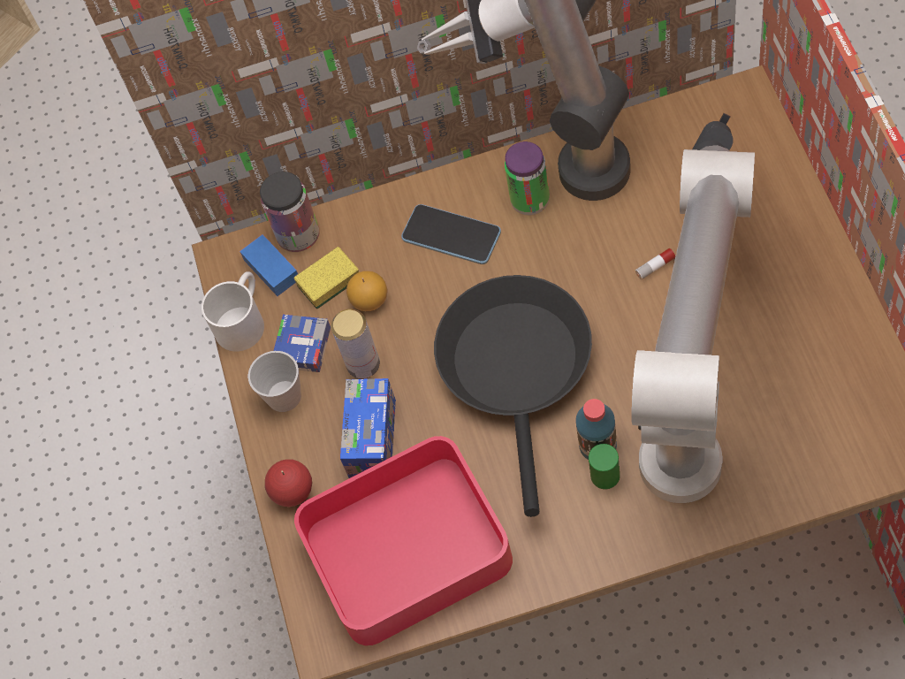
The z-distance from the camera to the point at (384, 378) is 8 ft.
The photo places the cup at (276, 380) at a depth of 8 ft.
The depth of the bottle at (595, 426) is 7 ft.
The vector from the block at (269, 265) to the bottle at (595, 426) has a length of 2 ft.
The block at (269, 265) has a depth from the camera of 8 ft.
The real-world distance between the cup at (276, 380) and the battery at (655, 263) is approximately 2 ft.
